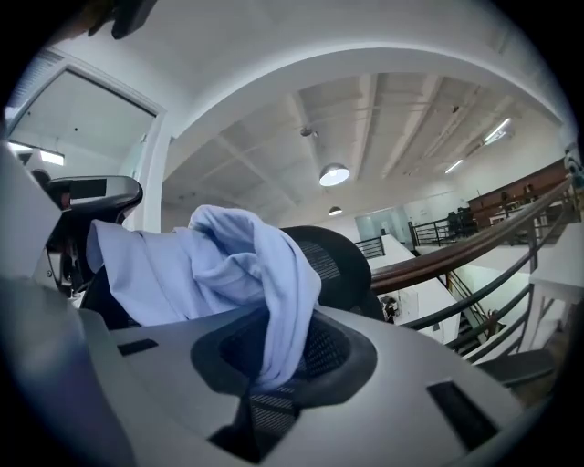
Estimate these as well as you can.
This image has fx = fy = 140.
[request] Guess how far point column 195, row 181 is from the lens. Answer in feet.
[reply] 10.2
[request] Guess how far point column 301, row 144 is from the lens. Answer in feet.
[reply] 10.4
[request] Guess how far point column 393, row 188 is from the lens. Answer in feet.
[reply] 18.8
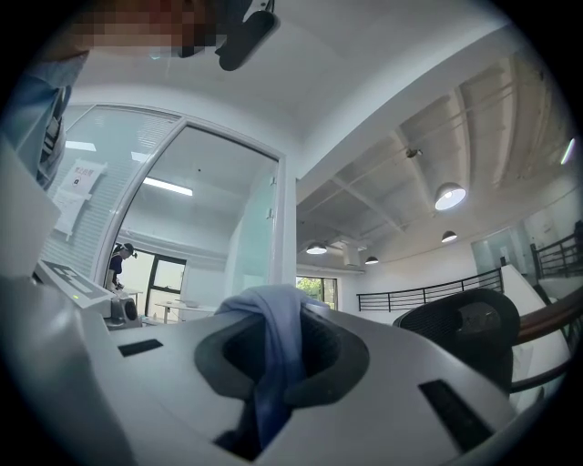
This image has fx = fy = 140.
[request] Guess how far point column 309, row 216 is from the lens. Answer in feet.
[reply] 14.1
[request] Guess how far point column 404, row 248 is from the lens. Answer in feet.
[reply] 16.5
[request] Guess how far point column 181, row 216 is from the lens. Answer in feet.
[reply] 10.5
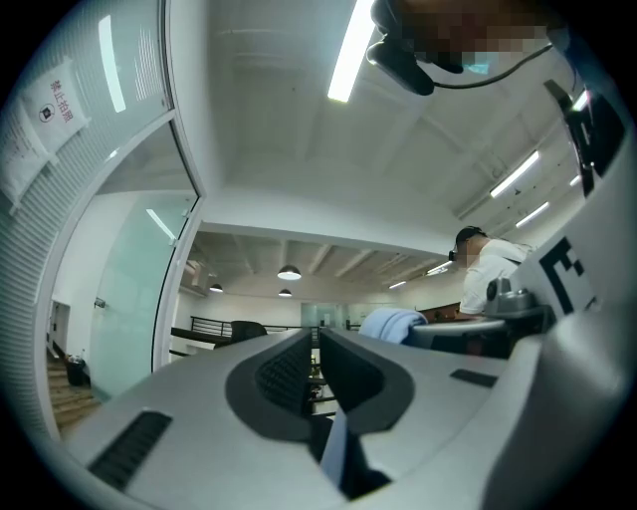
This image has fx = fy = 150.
[request] Guess how far point column 360, row 189 is from the lens. Answer in feet.
[reply] 8.2
[request] Guess how far point column 413, row 140 is from the lens. Answer in feet.
[reply] 6.7
[request] Guess how far point column 219, row 244 is from the lens. Answer in feet.
[reply] 15.4
